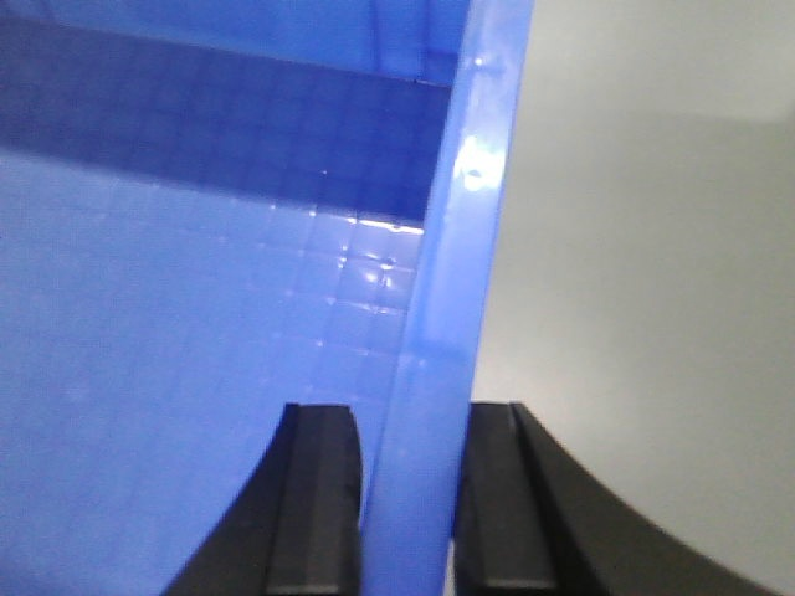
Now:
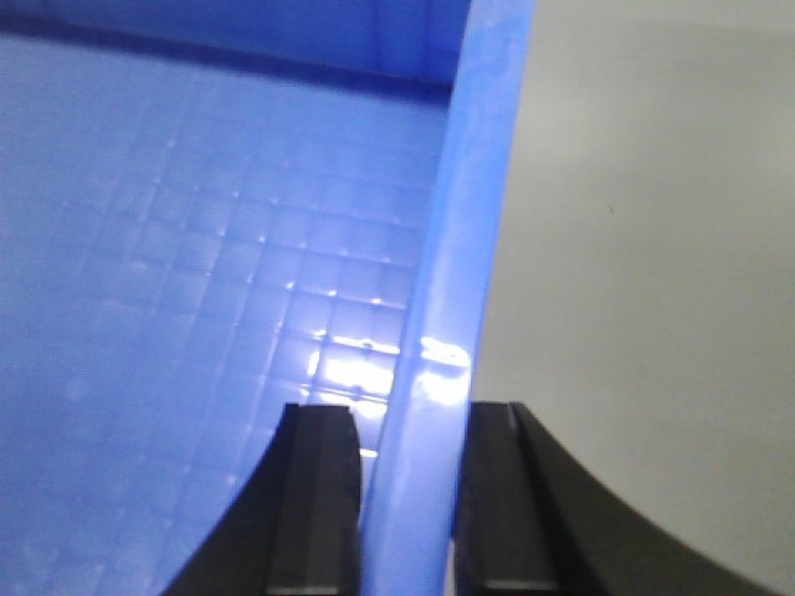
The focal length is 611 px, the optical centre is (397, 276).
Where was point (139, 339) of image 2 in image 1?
[142, 340]
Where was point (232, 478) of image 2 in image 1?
[235, 478]
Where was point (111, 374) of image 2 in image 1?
[114, 374]
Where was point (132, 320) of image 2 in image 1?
[135, 321]
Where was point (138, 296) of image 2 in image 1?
[141, 297]
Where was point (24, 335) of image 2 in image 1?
[28, 336]
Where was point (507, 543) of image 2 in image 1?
on the gripper
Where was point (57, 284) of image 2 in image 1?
[61, 286]
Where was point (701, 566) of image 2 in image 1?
on the gripper
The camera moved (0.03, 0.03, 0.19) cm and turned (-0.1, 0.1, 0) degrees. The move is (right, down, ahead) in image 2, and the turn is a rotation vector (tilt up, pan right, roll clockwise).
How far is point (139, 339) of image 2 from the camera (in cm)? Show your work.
In image 1: (142, 340)
Lens distortion: small
Corrected for the turn = (142, 340) rotated by (0.1, -0.1, 0) degrees = (141, 339)
Disparity in x = 141 - 139 = 2 px, too small to triangulate
Estimated depth: about 28.0 cm
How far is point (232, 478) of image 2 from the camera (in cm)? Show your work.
In image 1: (235, 478)
Lens distortion: small
Corrected for the turn = (235, 478) rotated by (0.1, -0.1, 0) degrees = (234, 477)
Disparity in x = 234 - 232 = 2 px, too small to triangulate
Estimated depth: about 25.6 cm
